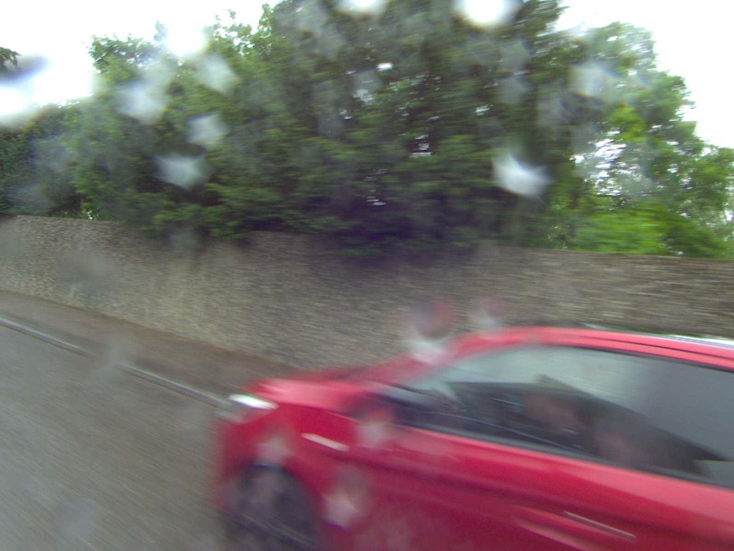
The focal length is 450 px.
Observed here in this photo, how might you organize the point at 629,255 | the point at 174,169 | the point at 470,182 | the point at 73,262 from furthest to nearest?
the point at 73,262, the point at 174,169, the point at 629,255, the point at 470,182

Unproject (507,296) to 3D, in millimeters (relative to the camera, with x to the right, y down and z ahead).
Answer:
(1820, 262, 5807)

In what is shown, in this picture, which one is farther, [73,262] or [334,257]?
[73,262]

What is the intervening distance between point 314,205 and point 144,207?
13.0 feet

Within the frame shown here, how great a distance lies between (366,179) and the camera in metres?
5.71

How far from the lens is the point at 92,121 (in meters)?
8.45

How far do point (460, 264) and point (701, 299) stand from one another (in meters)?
2.76

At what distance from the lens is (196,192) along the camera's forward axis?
380 inches

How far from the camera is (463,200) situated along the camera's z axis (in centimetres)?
590

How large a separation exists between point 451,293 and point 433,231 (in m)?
0.87

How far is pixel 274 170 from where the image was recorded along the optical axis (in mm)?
5808

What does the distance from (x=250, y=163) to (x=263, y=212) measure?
0.62m

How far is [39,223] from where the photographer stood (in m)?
13.5

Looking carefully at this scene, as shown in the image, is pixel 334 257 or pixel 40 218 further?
pixel 40 218

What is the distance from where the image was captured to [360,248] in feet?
21.6

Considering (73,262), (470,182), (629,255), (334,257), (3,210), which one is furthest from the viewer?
(3,210)

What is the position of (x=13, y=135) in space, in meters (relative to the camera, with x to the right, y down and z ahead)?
(-10.96, -4.18, 14.51)

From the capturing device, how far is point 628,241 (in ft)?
19.6

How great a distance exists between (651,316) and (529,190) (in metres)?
2.19

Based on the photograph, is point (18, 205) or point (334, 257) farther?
point (18, 205)

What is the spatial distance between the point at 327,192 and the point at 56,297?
988 centimetres

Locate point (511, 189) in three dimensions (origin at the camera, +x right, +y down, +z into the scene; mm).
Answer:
(2004, -1142, 6246)

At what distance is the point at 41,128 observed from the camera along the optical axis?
1433 centimetres
